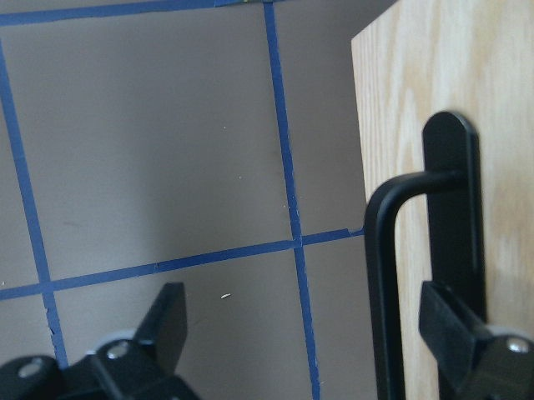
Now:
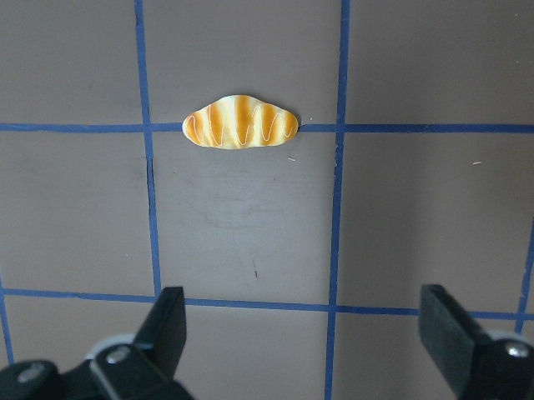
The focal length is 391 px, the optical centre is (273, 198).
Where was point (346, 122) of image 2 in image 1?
[52, 279]
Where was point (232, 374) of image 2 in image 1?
out of view
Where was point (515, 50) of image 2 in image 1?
[233, 165]
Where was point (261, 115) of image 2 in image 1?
out of view
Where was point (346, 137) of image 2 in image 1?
[57, 297]
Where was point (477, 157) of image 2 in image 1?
[225, 289]
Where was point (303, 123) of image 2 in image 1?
out of view
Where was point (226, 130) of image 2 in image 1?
out of view
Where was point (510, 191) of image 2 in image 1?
[272, 318]
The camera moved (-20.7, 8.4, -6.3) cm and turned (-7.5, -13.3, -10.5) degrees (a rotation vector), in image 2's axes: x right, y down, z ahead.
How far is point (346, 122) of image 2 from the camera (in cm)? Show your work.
Same point in image 1: (52, 279)
Lens distortion: small
Without the rotation = (52, 279) rotated by (7.5, 13.3, 10.5) degrees = (156, 192)
Shift in x = 156 − 346 = -190 px
Pixels from centre = 156 − 273 = -117 px
Depth = (focal length × move right − pixels from centre × move ahead) / shift = (391 × (-20.7) − (-117) × (-6.3)) / (-190) = (-8093.7 − 737.1) / (-190) = -8830.8 / (-190) = 46.5 cm
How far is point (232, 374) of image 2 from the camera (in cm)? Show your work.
Same point in image 1: out of view, so can't triangulate
Estimated depth ≈ 56.2 cm
